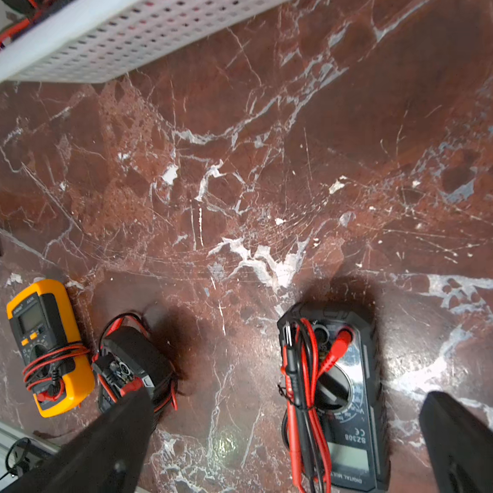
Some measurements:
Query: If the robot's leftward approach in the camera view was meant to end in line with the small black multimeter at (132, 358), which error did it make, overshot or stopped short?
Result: stopped short
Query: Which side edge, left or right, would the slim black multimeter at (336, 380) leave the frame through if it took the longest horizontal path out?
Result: left
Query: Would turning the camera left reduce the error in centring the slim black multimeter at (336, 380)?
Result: no
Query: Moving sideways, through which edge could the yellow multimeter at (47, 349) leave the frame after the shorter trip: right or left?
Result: left
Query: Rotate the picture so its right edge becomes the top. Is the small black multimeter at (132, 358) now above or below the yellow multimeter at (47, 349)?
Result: above
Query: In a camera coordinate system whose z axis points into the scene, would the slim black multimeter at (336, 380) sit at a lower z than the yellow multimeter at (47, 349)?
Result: yes
